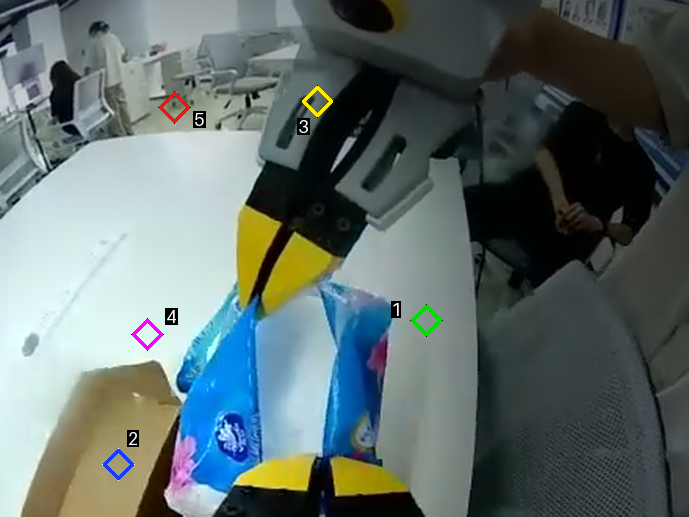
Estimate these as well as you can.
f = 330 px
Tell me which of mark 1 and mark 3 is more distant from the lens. mark 1
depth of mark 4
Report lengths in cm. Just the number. 34.7
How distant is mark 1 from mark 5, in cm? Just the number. 418.7
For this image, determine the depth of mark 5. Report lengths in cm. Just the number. 338.2
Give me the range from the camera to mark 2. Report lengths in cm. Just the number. 18.2
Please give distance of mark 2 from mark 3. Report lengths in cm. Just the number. 29.2
